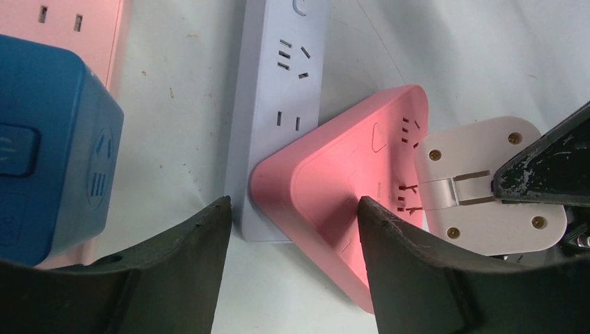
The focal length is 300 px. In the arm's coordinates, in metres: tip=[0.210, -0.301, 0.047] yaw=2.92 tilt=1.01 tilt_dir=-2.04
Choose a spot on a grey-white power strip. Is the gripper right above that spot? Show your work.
Grey-white power strip: at (285, 24)
Spot straight below the gripper: (293, 205)
Error right in the image ≈ -0.002 m
Error up in the image ≈ 0.099 m
Image right, in the arm's axes = (cos(yaw), sin(yaw)) = (cos(2.92), sin(2.92)) = (-0.976, 0.220)
Image up, in the arm's axes = (-sin(yaw), cos(yaw)) = (-0.220, -0.976)
Move = error right × image right + error up × image up = -0.002 × (-0.976, 0.220) + 0.099 × (-0.220, -0.976) = (-0.020, -0.097) m
Target = tip + move = (0.210, -0.301) + (-0.020, -0.097) = (0.190, -0.398) m
Length of the move = √((-0.020)² + (-0.097)²) = 0.099 m
Lined up (within 0.02 m)? 0.099 ≥ 0.02, so no
